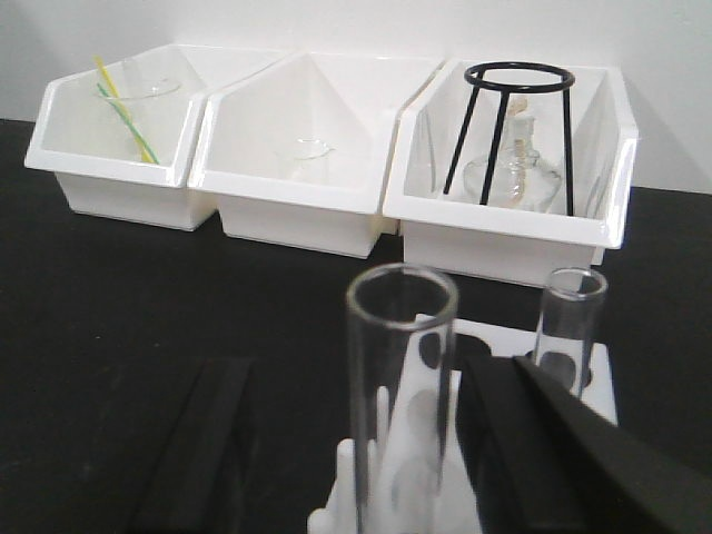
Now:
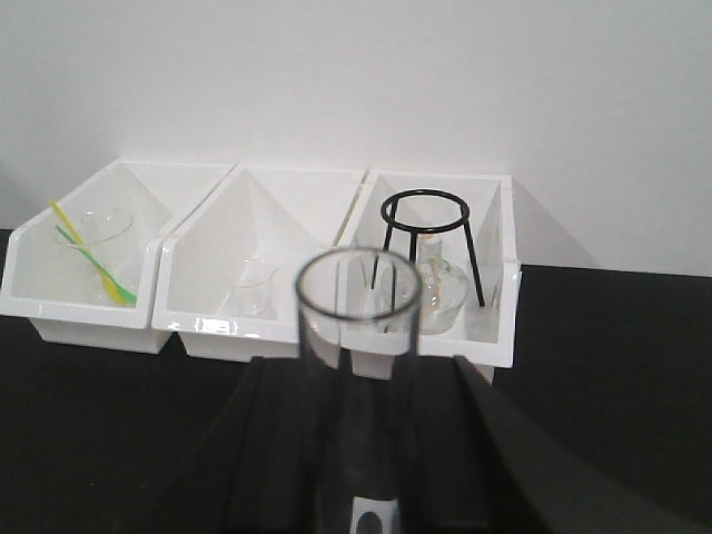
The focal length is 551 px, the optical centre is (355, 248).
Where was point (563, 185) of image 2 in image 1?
[682, 82]
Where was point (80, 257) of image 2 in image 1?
[120, 127]
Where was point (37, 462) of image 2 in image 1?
[43, 313]
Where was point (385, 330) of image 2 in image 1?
moved
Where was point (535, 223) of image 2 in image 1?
[642, 131]
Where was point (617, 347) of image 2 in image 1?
out of view
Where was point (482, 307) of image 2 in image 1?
[571, 217]
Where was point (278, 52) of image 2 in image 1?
out of view
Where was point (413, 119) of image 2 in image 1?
out of view
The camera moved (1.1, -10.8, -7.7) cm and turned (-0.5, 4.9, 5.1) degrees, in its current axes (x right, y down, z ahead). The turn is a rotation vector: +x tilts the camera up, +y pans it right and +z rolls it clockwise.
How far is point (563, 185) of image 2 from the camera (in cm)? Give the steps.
Same point in image 1: (682, 82)
Lens distortion: small
Without the rotation = (682, 82) rotated by (0.5, -4.9, -5.1) degrees = (607, 59)
Disparity in y = 59 − 185 = -126 px
Pixels from centre = 59 − 248 = -189 px
Depth = (focal length × move down − pixels from centre × move ahead) / disparity = (551 × (-10.8) − (-189) × (-7.7)) / (-126) = (-5950.8 − 1455.3) / (-126) = -7406.1 / (-126) = 58.8 cm
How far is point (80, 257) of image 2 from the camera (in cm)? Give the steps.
Same point in image 1: (120, 127)
Lens distortion: small
Without the rotation = (120, 127) rotated by (0.5, -4.9, -5.1) degrees = (51, 141)
Disparity in y = 141 − 257 = -116 px
Pixels from centre = 141 − 248 = -107 px
Depth = (focal length × move down − pixels from centre × move ahead) / disparity = (551 × (-10.8) − (-107) × (-7.7)) / (-116) = (-5950.8 − 823.9) / (-116) = -6774.7 / (-116) = 58.4 cm
